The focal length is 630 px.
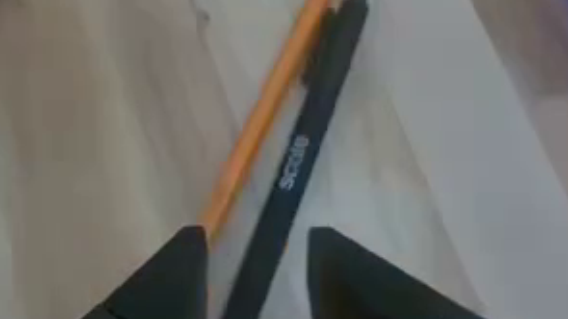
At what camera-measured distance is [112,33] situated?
0.21m

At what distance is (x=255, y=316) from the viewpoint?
18.3cm

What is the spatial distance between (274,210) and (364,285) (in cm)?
10.9

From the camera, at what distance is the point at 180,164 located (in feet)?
0.65

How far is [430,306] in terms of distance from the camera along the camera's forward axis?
7.8cm

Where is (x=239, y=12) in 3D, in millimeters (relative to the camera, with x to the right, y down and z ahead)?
(-16, -52, 219)

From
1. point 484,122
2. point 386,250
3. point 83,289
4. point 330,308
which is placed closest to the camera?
point 330,308

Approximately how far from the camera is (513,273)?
0.21m

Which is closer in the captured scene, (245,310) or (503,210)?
(245,310)

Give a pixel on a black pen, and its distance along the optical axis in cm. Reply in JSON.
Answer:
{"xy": [284, 185], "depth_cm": 19.4}

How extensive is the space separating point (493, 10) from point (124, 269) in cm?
16.0

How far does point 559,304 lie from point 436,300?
145 millimetres

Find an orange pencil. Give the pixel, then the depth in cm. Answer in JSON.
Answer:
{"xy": [278, 77], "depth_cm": 20.9}

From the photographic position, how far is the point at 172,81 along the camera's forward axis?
0.677 feet

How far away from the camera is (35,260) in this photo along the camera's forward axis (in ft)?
0.59

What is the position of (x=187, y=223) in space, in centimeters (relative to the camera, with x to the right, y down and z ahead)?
(-3.0, 2.0, 19.2)

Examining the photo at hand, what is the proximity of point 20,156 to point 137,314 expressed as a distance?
13.8cm

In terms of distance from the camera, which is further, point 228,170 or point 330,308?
point 228,170

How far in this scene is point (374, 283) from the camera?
0.278 feet
